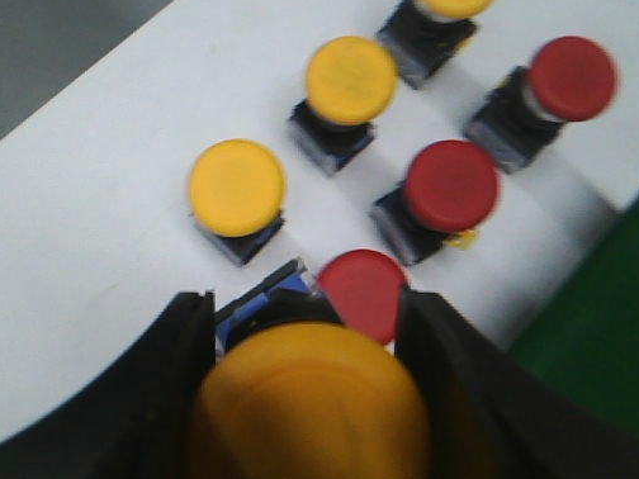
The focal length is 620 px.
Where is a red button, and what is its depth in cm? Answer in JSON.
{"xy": [571, 74], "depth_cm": 26.0}
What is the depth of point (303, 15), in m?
0.340
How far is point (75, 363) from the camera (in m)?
0.288
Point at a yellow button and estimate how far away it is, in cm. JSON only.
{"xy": [235, 180], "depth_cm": 23.7}
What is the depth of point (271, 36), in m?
0.336
